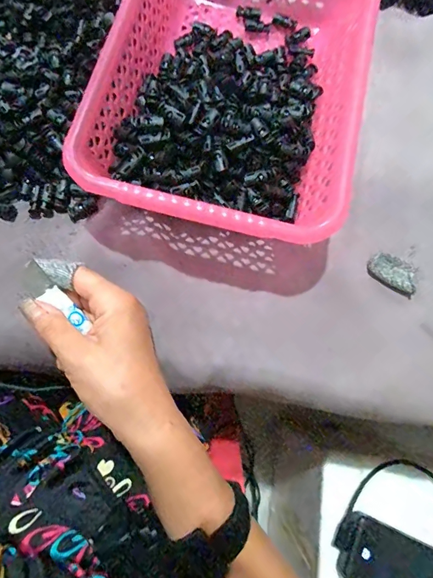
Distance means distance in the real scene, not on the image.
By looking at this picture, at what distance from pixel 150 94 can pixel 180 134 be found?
0.06m

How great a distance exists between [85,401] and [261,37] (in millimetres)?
398

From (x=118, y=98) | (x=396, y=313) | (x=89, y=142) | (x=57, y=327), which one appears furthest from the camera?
(x=396, y=313)

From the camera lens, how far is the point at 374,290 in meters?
0.36

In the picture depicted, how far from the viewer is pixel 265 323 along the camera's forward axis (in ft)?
1.11

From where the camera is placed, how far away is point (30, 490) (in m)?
0.31

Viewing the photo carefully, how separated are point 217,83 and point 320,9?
152mm

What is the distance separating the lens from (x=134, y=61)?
330mm

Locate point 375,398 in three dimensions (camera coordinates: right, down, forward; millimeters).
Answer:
(128, 87, 336)

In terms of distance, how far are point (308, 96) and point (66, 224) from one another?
25.9 cm

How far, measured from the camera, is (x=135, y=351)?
0.845ft

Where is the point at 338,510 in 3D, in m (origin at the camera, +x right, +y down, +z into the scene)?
(0.153, 0.278, 0.539)

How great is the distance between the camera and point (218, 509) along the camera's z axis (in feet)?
0.87

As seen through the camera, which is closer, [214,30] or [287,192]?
[287,192]

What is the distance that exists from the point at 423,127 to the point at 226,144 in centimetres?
21.3

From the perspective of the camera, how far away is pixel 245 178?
1.078 feet

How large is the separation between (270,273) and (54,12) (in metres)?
0.35

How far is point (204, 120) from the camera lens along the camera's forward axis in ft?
1.04

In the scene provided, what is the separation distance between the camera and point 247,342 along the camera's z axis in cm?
33.2

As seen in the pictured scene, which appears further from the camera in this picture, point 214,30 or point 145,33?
point 214,30

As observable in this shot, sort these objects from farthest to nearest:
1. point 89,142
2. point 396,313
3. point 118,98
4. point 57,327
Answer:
point 396,313 > point 118,98 > point 89,142 > point 57,327

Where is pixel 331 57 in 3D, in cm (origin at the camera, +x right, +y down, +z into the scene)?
(11.3, -23.1, 37.3)

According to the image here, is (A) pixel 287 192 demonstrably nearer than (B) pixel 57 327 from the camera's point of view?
No
